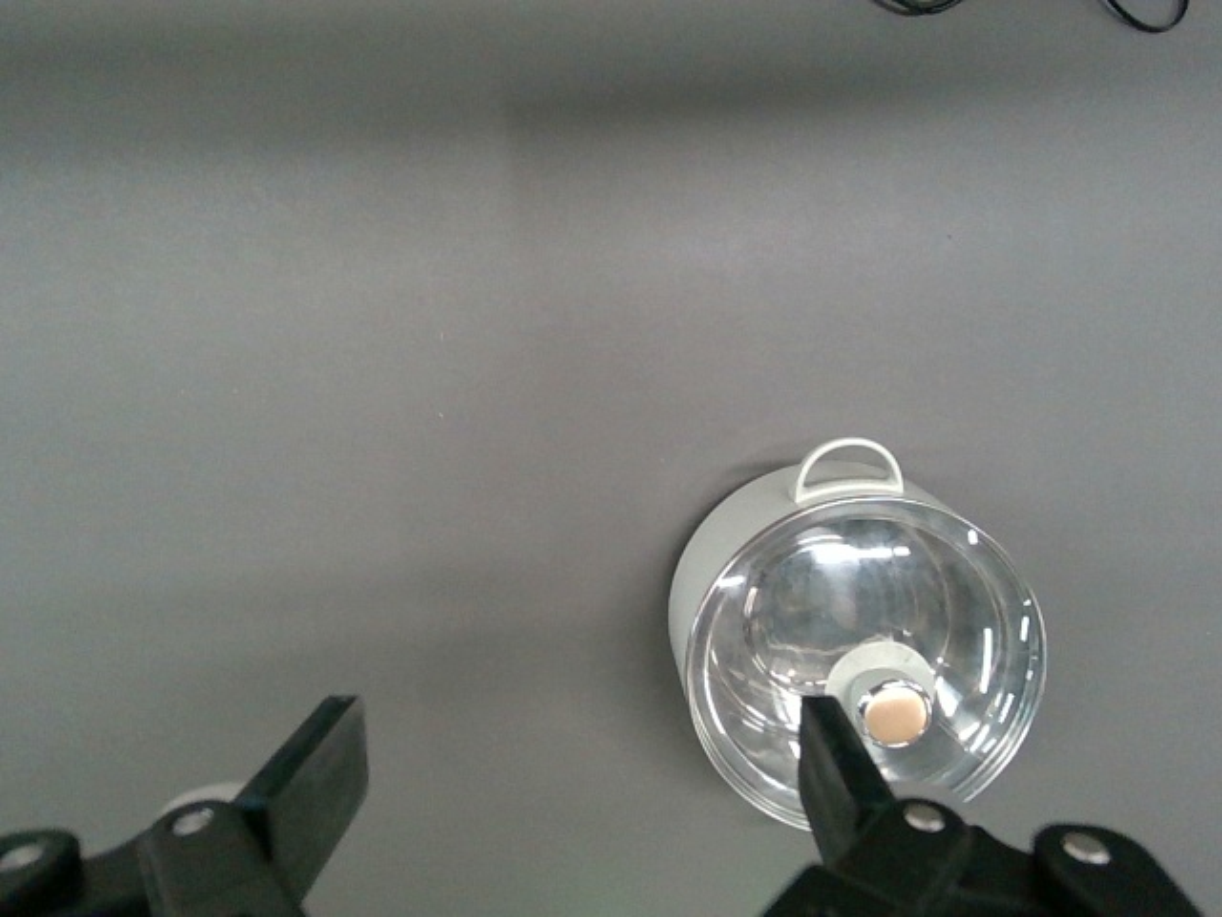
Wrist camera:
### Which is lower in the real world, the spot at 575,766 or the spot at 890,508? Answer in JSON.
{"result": "spot at 575,766"}

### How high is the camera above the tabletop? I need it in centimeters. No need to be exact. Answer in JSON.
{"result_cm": 59}

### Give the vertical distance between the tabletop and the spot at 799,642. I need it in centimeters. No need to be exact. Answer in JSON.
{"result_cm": 3}

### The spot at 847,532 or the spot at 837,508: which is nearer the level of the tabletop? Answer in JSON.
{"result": "spot at 847,532"}

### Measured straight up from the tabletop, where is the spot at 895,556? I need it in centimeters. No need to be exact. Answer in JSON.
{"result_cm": 5}

